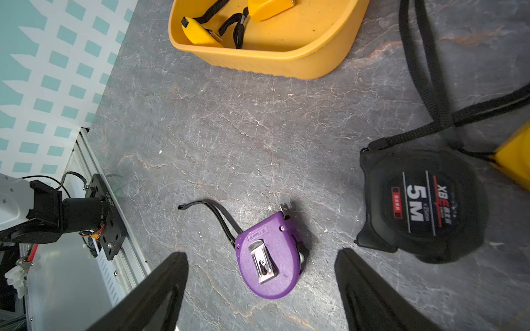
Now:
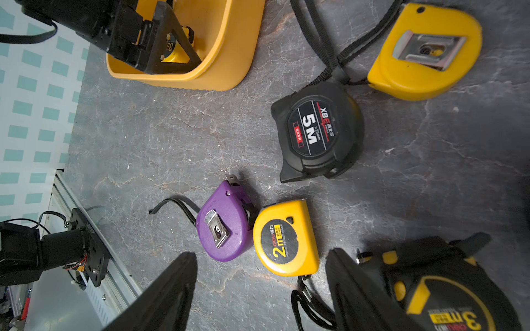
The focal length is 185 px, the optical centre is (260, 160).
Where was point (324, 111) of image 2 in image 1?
[442, 190]
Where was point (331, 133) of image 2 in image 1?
[448, 220]
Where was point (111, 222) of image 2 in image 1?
[133, 202]
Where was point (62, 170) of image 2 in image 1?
[87, 130]
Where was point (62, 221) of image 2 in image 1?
[81, 183]
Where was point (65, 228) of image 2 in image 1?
[84, 191]
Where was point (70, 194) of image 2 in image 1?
[93, 158]
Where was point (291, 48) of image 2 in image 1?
[387, 83]
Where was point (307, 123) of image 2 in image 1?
[413, 195]
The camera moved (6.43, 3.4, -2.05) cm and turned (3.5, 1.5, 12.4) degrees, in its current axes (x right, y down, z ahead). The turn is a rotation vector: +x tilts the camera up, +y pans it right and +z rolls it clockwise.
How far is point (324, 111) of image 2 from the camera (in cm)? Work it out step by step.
In image 1: (442, 190)
Lens distortion: small
Corrected for the turn = (442, 190) rotated by (-3.5, -1.5, -12.4) degrees = (437, 162)
Shift in x = 437 - 324 = 113 px
Pixels from centre = 437 - 260 = 177 px
Depth = (focal length * move right - pixels from centre * move ahead) / shift = (185 * 6.43 - 177 * (-2.05)) / 113 = (1189.55 - (-362.85)) / 113 = 1552.4 / 113 = 13.7 cm
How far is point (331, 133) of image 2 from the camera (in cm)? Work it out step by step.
In image 1: (448, 220)
Lens distortion: small
Corrected for the turn = (448, 220) rotated by (-3.5, -1.5, -12.4) degrees = (451, 190)
Shift in x = 451 - 331 = 120 px
Pixels from centre = 451 - 260 = 191 px
Depth = (focal length * move right - pixels from centre * move ahead) / shift = (185 * 6.43 - 191 * (-2.05)) / 120 = (1189.55 - (-391.55)) / 120 = 1581.1 / 120 = 13.2 cm
